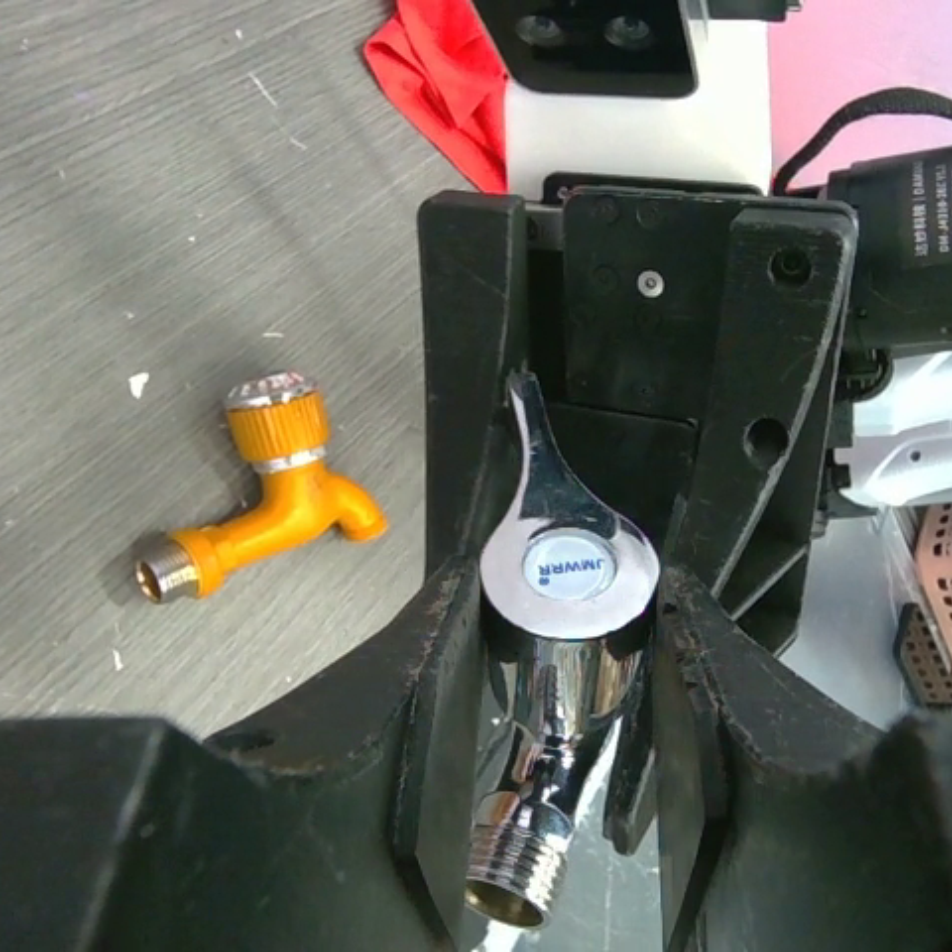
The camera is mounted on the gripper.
Rotate the picture so its left edge becomes the top. Is the orange-yellow faucet at (278, 417) now above or below the chrome faucet at (570, 566)?
(a) below
(b) above

b

If the arm reached for the image centre instead of the orange-yellow faucet at (278, 417), which way would it need to shift to reach the orange-yellow faucet at (278, 417), right or left?
(a) left
(b) right

a

If they were exactly equal in size, which would fill more of the frame: the orange-yellow faucet at (278, 417) or the chrome faucet at (570, 566)?
(a) the chrome faucet
(b) the orange-yellow faucet

a

